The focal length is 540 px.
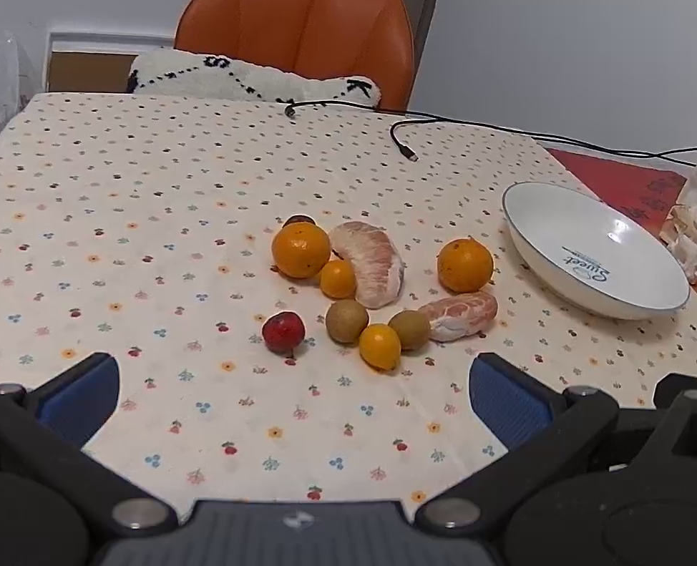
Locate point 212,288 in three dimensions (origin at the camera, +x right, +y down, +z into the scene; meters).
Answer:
(-0.087, 0.004, 0.336)

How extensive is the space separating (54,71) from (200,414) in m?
1.633

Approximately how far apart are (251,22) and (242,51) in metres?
0.064

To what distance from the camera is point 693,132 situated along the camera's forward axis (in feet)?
3.076

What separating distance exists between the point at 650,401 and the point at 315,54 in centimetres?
91.2

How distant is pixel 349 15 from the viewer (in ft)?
3.190

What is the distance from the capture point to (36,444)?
71 mm

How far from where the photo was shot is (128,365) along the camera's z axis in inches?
10.54

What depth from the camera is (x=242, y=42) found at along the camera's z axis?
979 millimetres

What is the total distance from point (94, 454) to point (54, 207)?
218mm

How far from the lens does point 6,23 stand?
133.4 cm

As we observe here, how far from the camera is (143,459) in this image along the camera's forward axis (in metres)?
0.226

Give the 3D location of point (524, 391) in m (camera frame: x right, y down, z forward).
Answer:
(0.039, 0.024, 0.112)

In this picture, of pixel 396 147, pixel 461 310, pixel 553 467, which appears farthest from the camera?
pixel 396 147

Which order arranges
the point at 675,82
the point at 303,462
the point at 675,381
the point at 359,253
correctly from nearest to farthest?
the point at 675,381
the point at 303,462
the point at 359,253
the point at 675,82

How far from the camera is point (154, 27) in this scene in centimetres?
155.0

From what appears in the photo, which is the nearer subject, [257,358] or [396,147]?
[257,358]

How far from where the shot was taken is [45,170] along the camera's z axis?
39.2 centimetres

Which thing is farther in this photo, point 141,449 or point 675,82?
point 675,82

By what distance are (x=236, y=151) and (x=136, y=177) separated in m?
0.117

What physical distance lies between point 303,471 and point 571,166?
66.7 centimetres

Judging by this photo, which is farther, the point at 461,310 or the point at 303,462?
the point at 461,310

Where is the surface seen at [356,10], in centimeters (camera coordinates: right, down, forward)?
(2.4, -54.1, 96.7)
